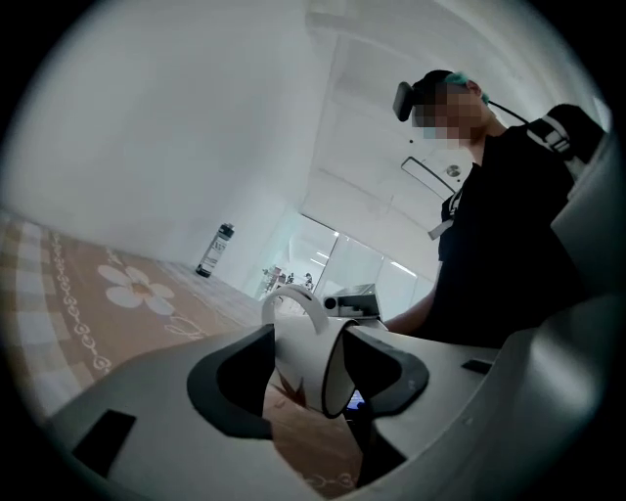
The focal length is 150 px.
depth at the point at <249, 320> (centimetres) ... 40
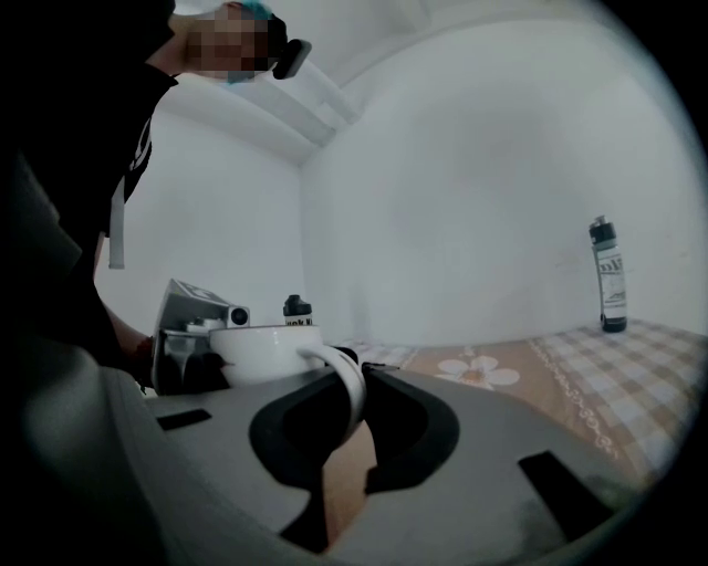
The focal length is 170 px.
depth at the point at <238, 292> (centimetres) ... 64
